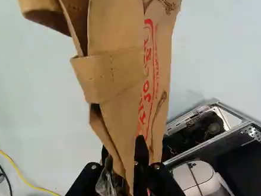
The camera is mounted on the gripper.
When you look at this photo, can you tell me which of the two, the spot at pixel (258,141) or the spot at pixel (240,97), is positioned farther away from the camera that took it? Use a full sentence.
Of the spot at pixel (258,141) and the spot at pixel (240,97), the one with the larger depth is the spot at pixel (240,97).
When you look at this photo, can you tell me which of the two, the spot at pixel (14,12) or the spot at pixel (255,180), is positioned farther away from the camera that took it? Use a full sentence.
Of the spot at pixel (14,12) and the spot at pixel (255,180), the one with the larger depth is the spot at pixel (14,12).
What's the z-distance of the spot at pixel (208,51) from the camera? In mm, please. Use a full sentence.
Relative to the camera, the spot at pixel (208,51) sits at a depth of 698 mm.
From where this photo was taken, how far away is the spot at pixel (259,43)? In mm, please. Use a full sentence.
From the viewpoint of this photo, the spot at pixel (259,43) is 683 mm away.
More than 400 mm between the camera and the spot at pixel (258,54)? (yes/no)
yes
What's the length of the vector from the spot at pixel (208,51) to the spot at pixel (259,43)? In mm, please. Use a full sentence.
The estimated distance from the spot at pixel (259,43) to the spot at pixel (208,51) is 229 mm.
